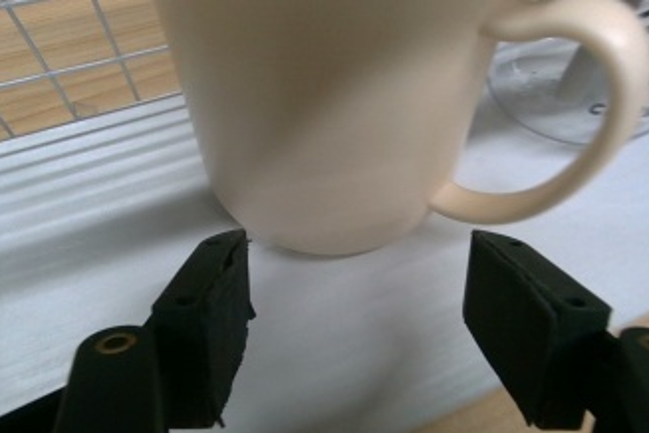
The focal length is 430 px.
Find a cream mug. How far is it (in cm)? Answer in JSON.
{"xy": [332, 84], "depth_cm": 8.1}
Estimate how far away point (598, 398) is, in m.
0.066
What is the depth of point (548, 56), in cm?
14.4
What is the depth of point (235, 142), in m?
0.103
